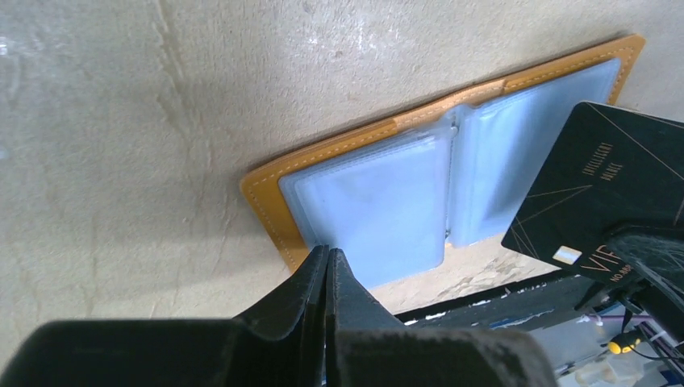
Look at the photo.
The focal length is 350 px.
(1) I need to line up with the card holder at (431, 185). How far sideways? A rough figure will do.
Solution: 4 centimeters to the right.
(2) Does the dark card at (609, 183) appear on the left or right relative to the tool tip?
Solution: Right.
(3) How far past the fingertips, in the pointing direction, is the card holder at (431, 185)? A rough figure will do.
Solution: 2 centimeters.
